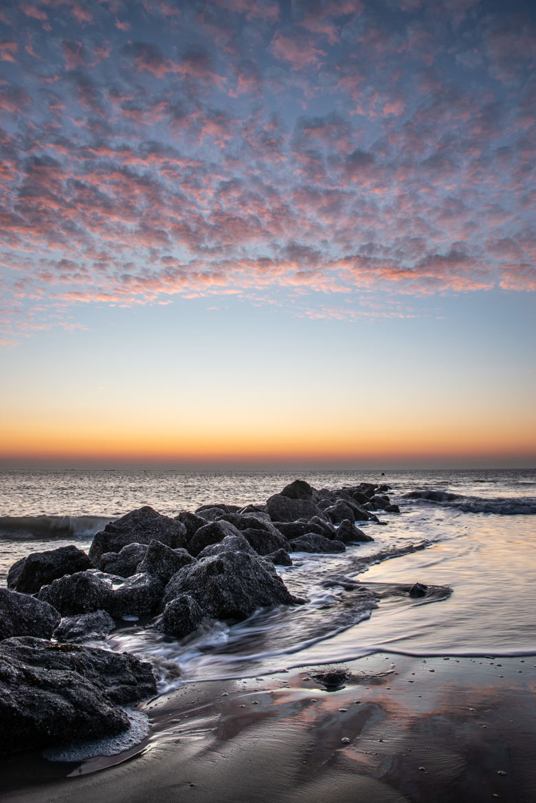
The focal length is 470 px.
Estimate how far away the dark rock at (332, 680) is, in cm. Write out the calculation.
Edges: (315, 682), (349, 675)
Physical size ≈ 26.7 cm
Size in the image = √((349 - 315)² + (682 - 675)²) = 35 px
Depth = focal length × physical size / size in the image = 470 × 26.7 / 35 = 358.5 cm
